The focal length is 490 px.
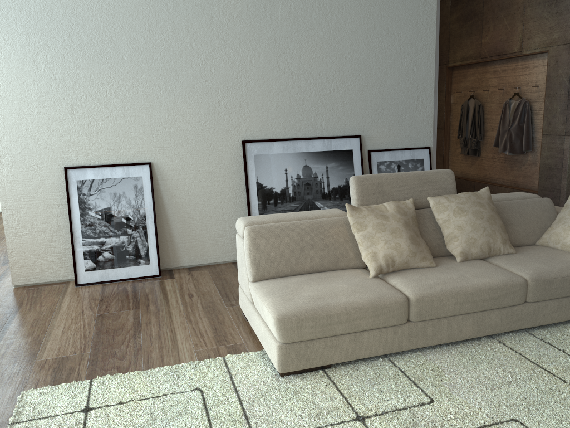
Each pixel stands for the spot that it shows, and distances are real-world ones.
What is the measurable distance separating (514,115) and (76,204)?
532 centimetres

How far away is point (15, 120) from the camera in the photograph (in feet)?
12.9

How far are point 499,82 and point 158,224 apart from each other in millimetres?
5029

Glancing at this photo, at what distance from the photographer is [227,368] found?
2673 millimetres

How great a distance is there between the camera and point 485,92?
22.9 feet

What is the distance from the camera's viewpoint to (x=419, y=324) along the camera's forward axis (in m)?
2.76

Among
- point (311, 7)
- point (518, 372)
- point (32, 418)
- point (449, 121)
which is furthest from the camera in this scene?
point (449, 121)

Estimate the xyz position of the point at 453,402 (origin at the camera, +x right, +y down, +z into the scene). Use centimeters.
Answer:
(79, 88, 232)

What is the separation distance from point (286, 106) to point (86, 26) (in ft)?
5.86

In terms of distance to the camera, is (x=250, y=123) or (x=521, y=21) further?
(x=521, y=21)

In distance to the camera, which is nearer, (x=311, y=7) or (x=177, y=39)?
(x=177, y=39)

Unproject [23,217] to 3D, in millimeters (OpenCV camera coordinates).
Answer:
(-2160, 30, 4080)

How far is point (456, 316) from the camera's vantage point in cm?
283

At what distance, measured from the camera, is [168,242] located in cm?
447

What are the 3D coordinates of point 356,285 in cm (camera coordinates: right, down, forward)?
(41, 41, 284)

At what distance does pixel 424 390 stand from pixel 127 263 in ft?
9.07

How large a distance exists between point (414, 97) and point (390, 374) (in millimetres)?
3169

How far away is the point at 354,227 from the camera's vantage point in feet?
10.1

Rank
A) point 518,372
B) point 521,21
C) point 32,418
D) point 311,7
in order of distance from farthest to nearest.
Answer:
point 521,21
point 311,7
point 518,372
point 32,418

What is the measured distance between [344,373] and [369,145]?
278 centimetres

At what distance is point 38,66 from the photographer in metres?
3.91

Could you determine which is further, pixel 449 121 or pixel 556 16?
pixel 449 121

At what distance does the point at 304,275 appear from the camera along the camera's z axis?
3.06 meters
